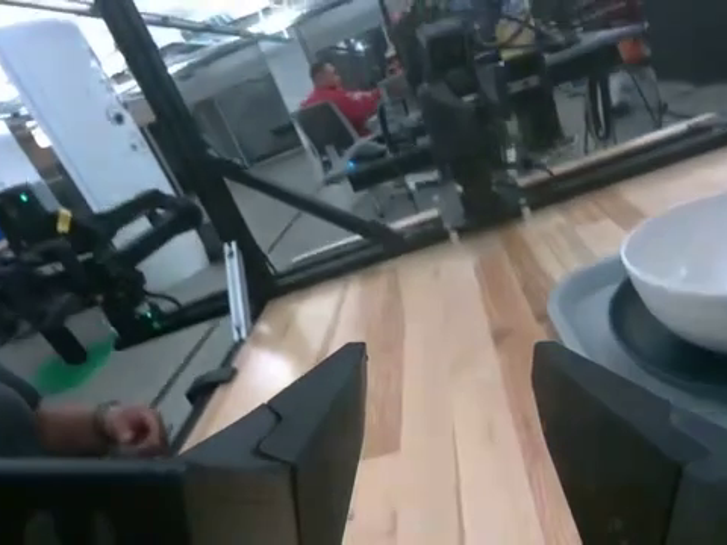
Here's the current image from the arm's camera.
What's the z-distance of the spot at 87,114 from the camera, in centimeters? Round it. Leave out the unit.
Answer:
338
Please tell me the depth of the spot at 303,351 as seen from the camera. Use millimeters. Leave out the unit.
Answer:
577
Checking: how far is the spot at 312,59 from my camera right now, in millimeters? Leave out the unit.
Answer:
3896
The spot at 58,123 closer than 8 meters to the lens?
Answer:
Yes.
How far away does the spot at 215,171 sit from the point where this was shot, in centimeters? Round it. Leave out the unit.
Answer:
72
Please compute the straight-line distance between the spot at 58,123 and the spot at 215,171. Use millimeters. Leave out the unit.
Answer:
3196
